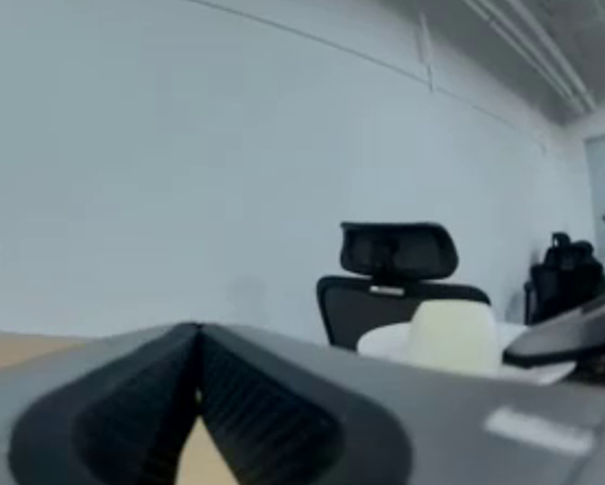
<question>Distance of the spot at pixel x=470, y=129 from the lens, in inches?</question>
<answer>104.0 inches.</answer>
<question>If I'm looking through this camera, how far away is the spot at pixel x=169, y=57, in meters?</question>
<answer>1.108 meters.</answer>
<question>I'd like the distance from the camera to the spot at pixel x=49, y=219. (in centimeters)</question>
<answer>85.5 centimeters.</answer>
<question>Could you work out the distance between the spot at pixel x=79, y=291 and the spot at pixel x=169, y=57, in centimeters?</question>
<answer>97.6 centimeters.</answer>
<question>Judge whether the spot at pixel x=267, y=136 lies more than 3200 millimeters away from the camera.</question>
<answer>No.</answer>
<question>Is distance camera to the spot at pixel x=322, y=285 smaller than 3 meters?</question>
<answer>Yes.</answer>
